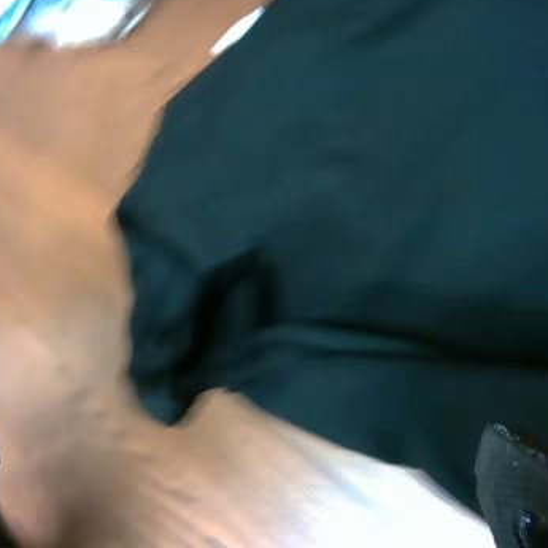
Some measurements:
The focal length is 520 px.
What direction, left or right, puts the gripper in line with the dark fabric at (432, 215)? Use a full sentence.
Measured against the claw, the dark fabric at (432, 215) lies right.

